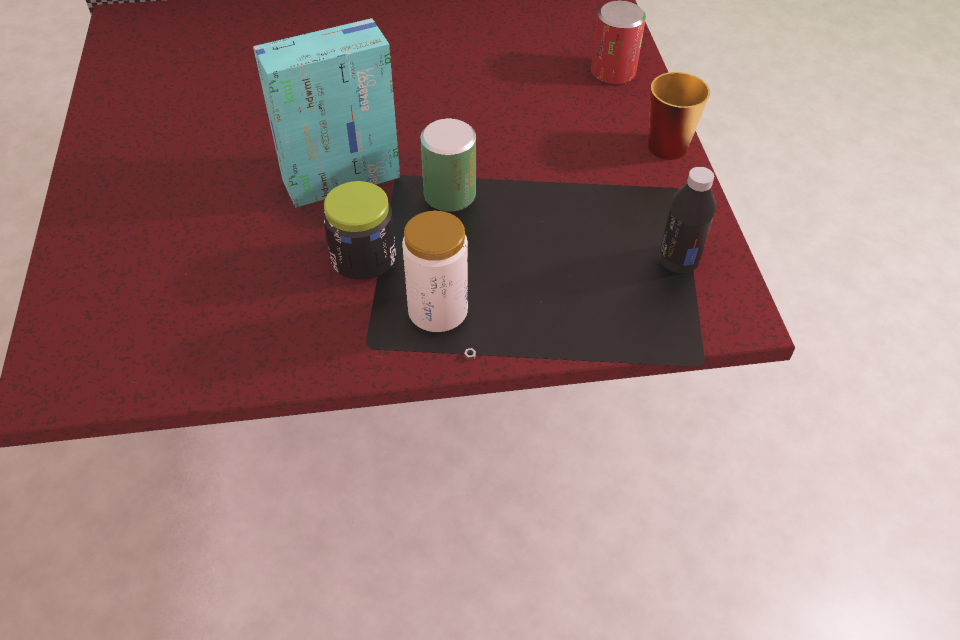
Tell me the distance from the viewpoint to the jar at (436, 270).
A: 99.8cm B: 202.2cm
A

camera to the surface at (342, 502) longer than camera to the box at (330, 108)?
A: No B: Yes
B

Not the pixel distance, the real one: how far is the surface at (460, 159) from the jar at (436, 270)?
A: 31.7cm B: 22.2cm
B

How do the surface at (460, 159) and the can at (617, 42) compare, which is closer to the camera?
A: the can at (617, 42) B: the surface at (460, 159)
B

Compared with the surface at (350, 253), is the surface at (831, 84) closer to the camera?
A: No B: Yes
A

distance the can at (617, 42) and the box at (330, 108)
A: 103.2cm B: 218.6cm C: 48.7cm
C

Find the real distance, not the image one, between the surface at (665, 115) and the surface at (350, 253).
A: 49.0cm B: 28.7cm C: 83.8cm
A

